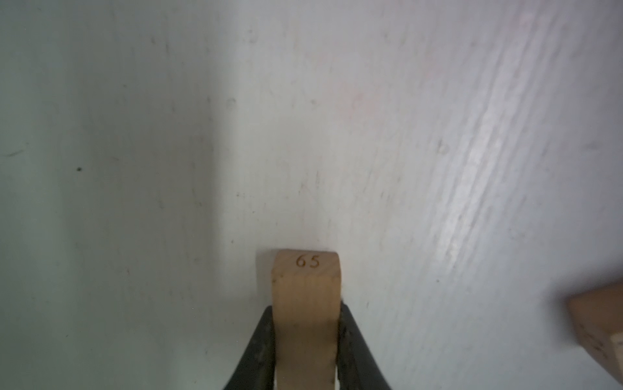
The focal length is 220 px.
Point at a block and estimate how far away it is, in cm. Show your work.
Location: (306, 275)
Opposite edges: (273, 319), (338, 319)
Size in pixels = 338 − 273 = 65 px
Real size ≈ 2.3 cm
Distance from the camera = focal length × real size ÷ size in pixels = 220 × 2.3 ÷ 65 = 7.8 cm
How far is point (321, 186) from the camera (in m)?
0.077
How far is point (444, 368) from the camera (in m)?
0.093
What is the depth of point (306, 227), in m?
0.083
